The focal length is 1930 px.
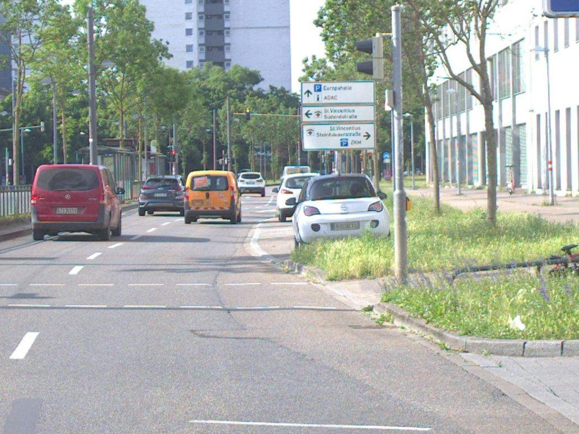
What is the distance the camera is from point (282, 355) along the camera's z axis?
17.1m

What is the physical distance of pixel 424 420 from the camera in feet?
40.9

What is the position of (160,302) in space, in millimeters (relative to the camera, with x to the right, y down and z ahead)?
(-1595, 1051, 23814)

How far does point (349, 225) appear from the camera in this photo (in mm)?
35221

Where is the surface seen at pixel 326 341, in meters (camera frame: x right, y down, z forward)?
(0.36, 1.20, 18.83)

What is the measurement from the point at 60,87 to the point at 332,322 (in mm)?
54015

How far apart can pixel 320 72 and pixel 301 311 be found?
2025 inches

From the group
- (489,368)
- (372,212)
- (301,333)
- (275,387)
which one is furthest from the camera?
(372,212)

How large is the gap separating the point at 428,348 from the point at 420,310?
128 inches

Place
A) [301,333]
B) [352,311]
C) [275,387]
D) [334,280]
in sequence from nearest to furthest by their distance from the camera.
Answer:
[275,387] → [301,333] → [352,311] → [334,280]

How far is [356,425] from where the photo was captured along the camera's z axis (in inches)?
482

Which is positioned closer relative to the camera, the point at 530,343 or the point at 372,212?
the point at 530,343

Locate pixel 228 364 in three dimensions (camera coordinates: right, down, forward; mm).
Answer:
(-516, 1234, 16251)

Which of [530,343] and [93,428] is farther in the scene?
[530,343]

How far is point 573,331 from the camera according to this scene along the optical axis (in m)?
16.9

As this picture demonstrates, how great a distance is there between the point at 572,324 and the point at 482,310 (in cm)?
200

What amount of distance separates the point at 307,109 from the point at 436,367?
55.9 meters

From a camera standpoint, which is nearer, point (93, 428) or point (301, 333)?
point (93, 428)

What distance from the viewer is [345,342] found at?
1850 cm

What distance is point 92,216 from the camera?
46061 mm

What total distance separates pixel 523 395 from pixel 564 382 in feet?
3.00

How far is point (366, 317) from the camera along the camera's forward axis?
21.7 metres

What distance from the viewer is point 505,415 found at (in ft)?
41.6
